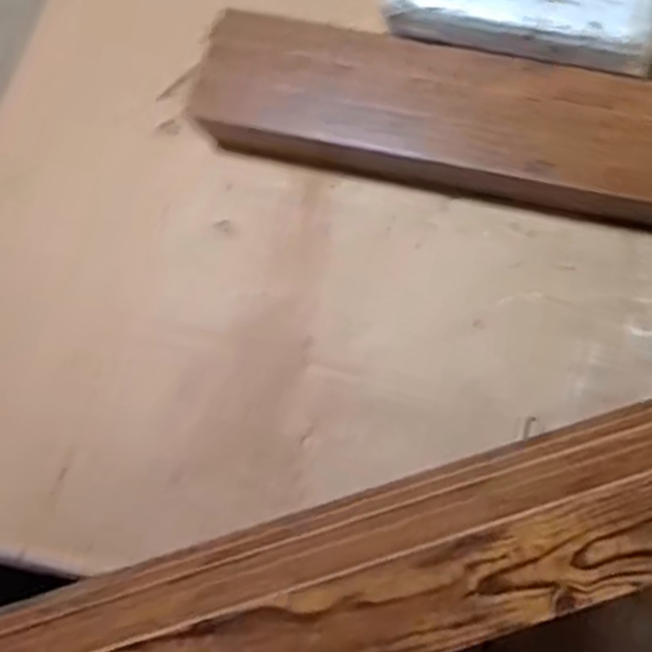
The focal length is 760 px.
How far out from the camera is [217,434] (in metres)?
0.589

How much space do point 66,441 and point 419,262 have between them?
28.3 centimetres

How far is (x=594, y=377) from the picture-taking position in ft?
1.756

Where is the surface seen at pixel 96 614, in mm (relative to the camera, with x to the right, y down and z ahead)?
(-110, 145, 456)

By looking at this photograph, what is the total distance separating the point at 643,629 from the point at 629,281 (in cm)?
23.6

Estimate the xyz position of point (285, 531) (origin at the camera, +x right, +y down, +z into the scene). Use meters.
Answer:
(-0.016, 0.112, 0.466)

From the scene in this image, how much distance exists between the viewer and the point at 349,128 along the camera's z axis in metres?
0.554

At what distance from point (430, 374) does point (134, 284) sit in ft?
0.784

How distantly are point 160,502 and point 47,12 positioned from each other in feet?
1.362

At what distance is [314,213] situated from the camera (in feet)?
1.994

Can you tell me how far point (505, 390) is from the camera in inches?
21.81

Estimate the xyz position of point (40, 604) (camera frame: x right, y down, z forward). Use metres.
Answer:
(-0.146, 0.147, 0.487)

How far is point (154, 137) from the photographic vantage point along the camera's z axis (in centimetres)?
64.7

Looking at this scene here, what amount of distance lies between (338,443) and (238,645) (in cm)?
17.9

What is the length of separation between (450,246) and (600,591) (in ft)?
0.912

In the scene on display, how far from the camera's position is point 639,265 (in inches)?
21.17

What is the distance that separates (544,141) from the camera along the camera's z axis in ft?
1.680

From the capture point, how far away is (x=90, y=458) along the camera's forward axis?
2.002 ft
